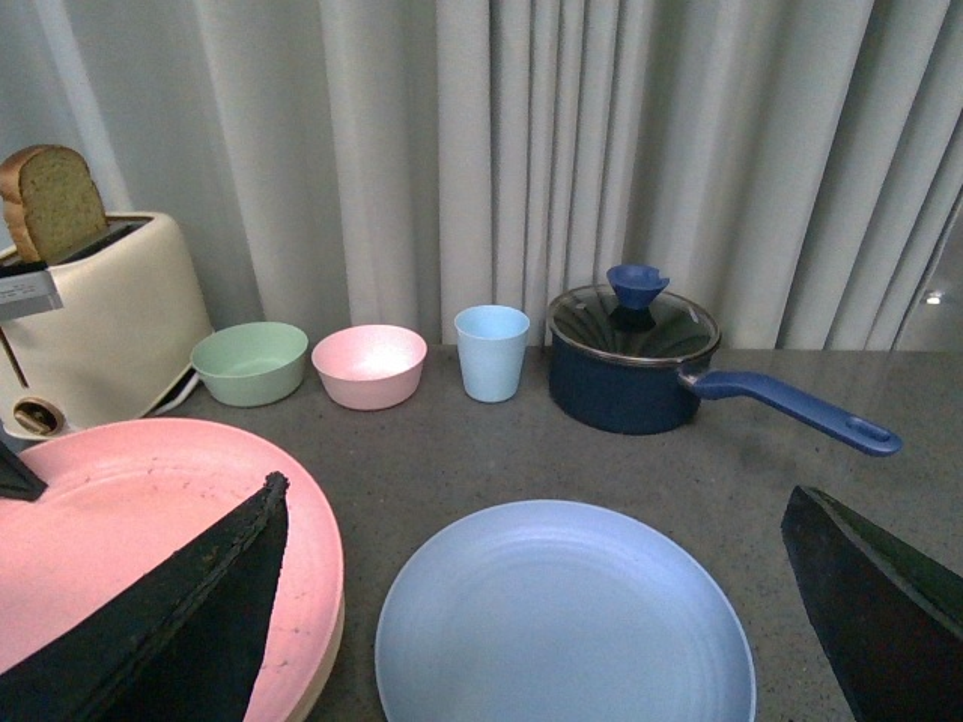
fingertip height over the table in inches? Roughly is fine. ~11 inches
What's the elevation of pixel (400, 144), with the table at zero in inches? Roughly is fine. ~9 inches
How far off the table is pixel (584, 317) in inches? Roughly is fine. ~3 inches
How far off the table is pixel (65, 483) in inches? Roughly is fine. ~3 inches
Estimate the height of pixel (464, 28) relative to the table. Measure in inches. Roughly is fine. ~13 inches
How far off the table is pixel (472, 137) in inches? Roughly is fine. ~9 inches
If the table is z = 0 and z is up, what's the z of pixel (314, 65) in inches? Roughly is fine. ~12 inches
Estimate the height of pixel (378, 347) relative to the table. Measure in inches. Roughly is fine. ~1 inch
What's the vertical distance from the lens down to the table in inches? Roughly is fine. ~14 inches
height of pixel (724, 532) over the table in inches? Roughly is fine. ~0 inches
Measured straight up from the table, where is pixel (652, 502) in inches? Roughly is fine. ~0 inches
